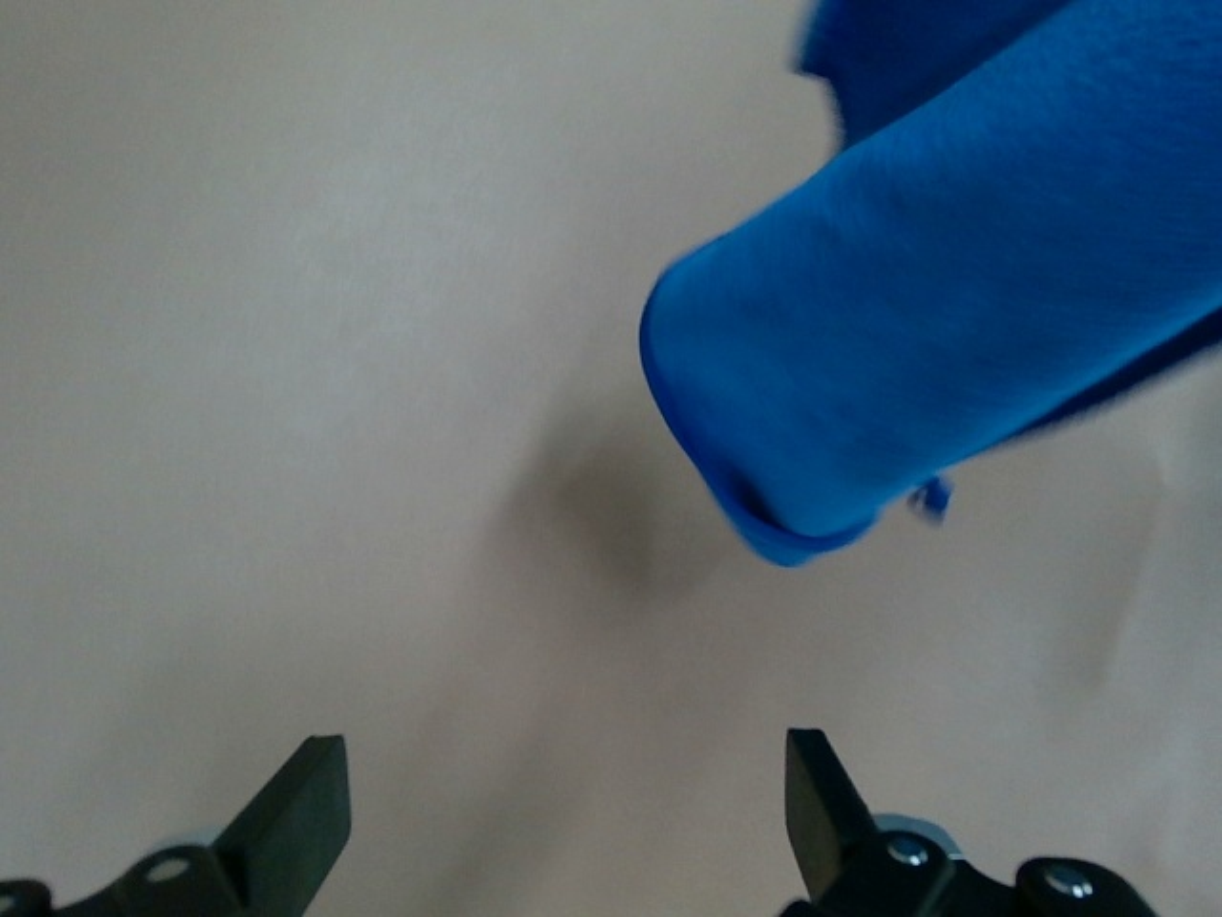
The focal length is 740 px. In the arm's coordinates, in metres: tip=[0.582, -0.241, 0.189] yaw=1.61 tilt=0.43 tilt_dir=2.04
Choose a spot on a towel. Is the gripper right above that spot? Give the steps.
Towel: at (999, 258)
Going straight down, the gripper lands at: (432, 637)
Error right in the image ≈ 0.083 m
Error up in the image ≈ 0.105 m
Image right, in the arm's axes = (cos(yaw), sin(yaw)) = (cos(1.61), sin(1.61)) = (-0.039, 0.999)
Image up, in the arm's axes = (-sin(yaw), cos(yaw)) = (-0.999, -0.039)
Move = error right × image right + error up × image up = 0.083 × (-0.039, 0.999) + 0.105 × (-0.999, -0.039) = (-0.108, 0.079) m
New position = tip + move = (0.582, -0.241) + (-0.108, 0.079) = (0.474, -0.162) m
Distance to move = √((-0.108)² + 0.079²) = 0.134 m
Lined up (within 0.02 m)? 0.134 ≥ 0.02, so no
